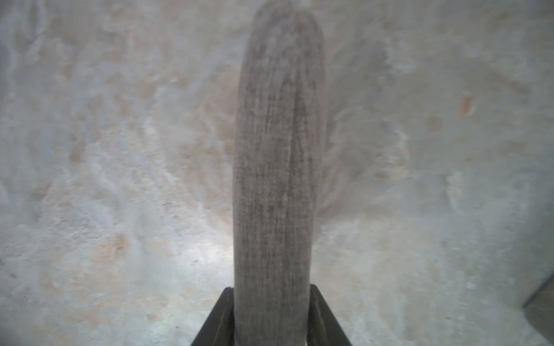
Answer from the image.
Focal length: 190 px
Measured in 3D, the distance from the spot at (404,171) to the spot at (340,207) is 0.041 meters.
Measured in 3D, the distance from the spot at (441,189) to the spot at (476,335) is 0.109 meters.
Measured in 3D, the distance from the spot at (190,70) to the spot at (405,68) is 0.113 meters.
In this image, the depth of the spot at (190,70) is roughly 0.107 meters.
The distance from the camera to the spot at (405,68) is 0.098 meters.
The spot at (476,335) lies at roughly 0.136 meters from the camera.
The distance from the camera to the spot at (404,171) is 0.111 meters.
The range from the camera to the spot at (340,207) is 0.120 meters.
